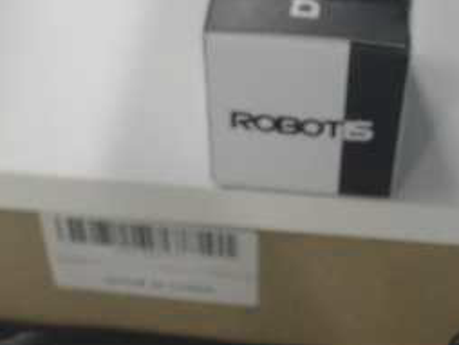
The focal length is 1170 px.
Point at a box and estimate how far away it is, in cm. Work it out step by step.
Location: (308, 26)
Opposite edges: (207, 28), (409, 45)
Size in pixels = sqrt((409 - 207)^2 + (45 - 28)^2) = 203 px
Actual size ≈ 4.6 cm
Depth = focal length * actual size / size in pixels = 1170 * 4.6 / 203 = 26.5 cm
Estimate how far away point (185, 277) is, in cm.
38.8
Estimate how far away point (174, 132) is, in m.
0.326
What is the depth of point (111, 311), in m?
0.410
